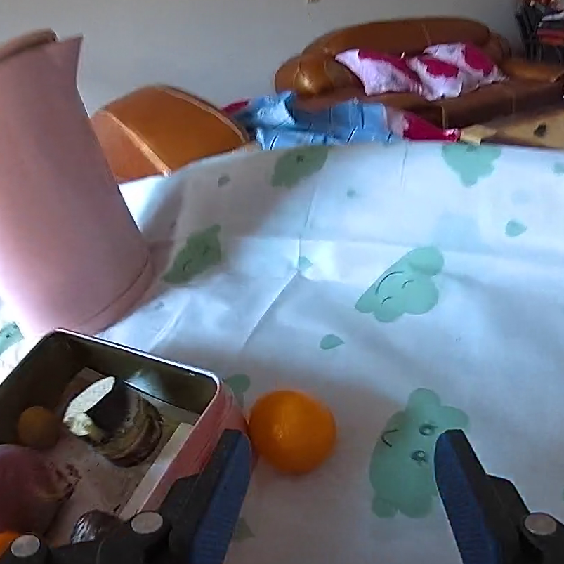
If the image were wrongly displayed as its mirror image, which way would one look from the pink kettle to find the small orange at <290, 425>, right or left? left
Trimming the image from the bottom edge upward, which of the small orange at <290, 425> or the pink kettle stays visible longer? the pink kettle
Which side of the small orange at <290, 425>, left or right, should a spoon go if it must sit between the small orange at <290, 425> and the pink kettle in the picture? left
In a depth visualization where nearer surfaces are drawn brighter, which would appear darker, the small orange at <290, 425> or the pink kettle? the pink kettle
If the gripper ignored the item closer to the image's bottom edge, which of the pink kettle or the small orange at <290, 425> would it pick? the pink kettle
